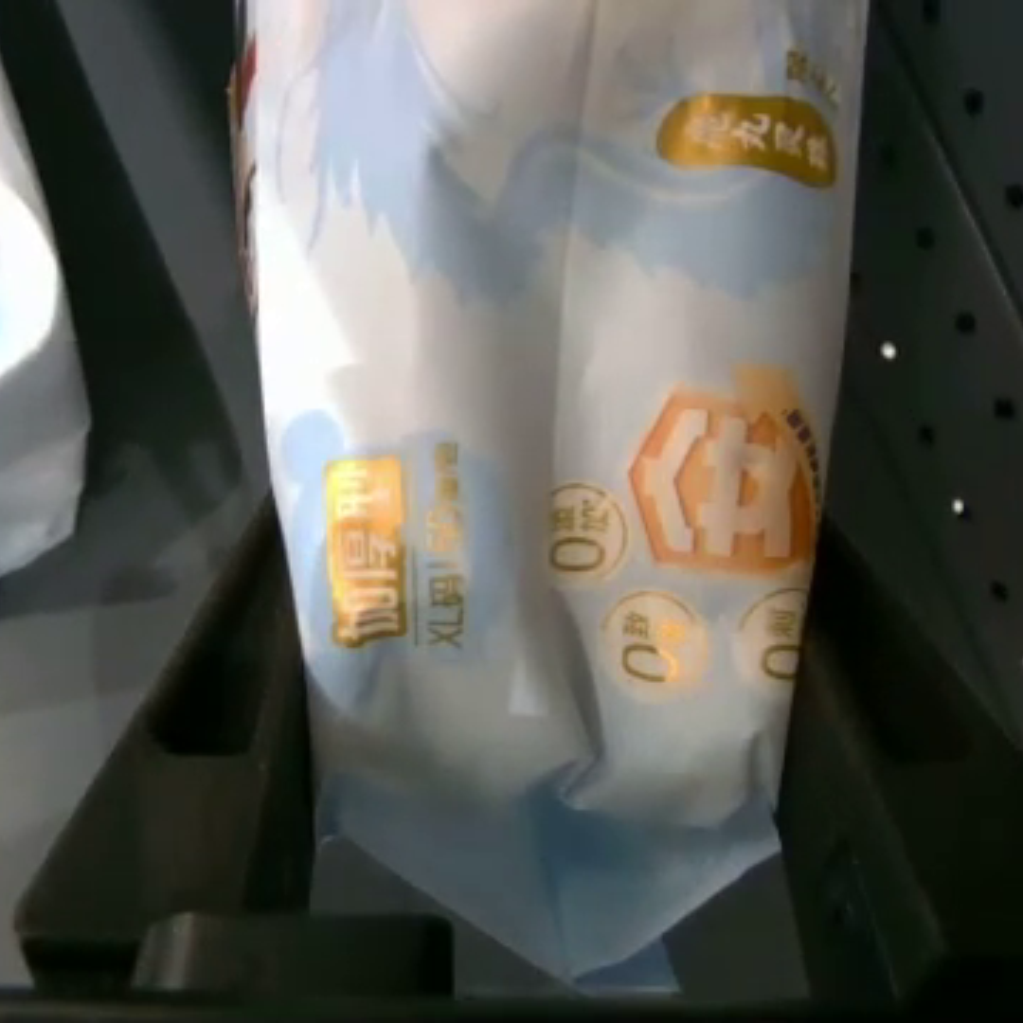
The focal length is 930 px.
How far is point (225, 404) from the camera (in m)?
0.196
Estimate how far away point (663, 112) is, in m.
0.081
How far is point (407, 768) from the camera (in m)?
0.098
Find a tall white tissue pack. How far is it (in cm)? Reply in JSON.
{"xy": [549, 171], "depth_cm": 8.4}
